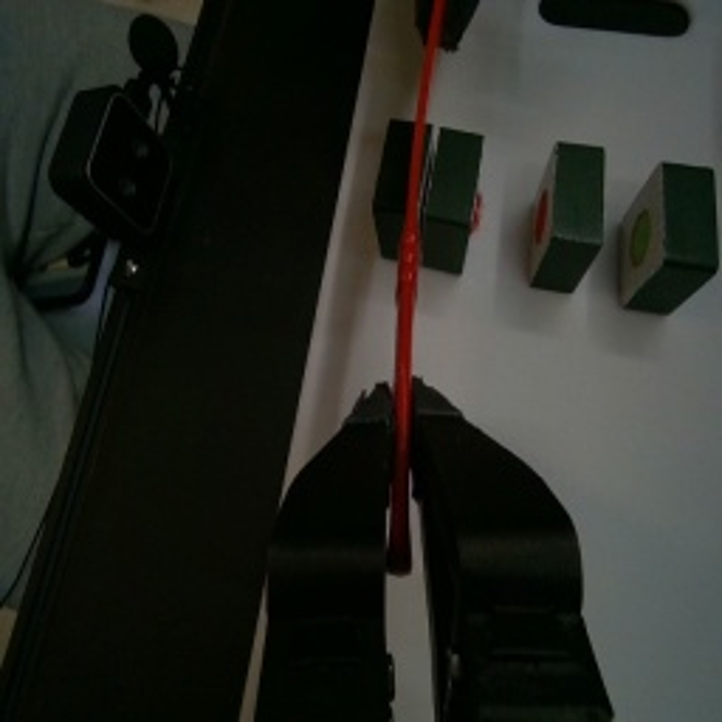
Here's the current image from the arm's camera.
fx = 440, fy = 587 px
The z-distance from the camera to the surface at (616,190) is 8.9 in.
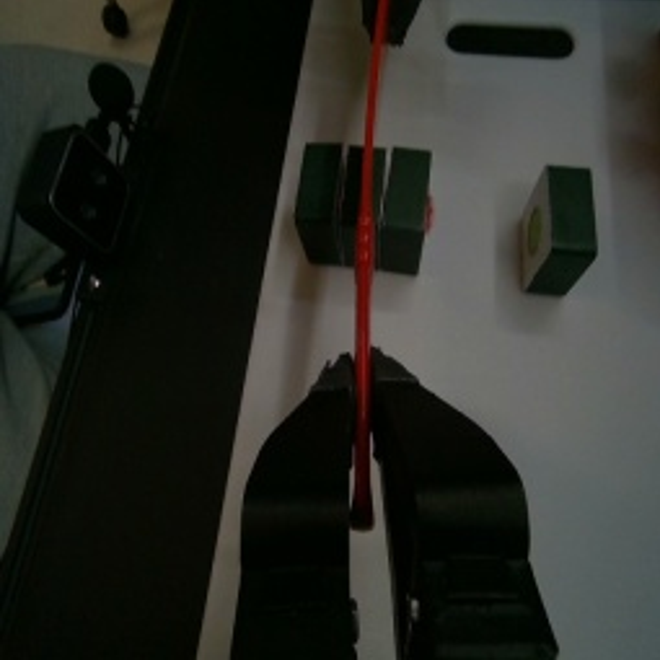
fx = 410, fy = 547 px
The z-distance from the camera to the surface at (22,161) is 16.2 in.
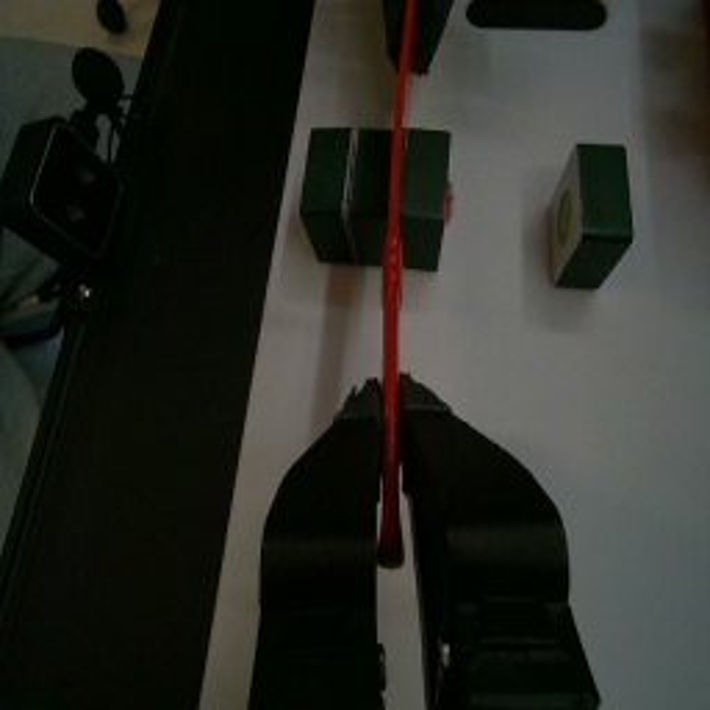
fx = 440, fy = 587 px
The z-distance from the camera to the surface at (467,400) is 8.2 in.
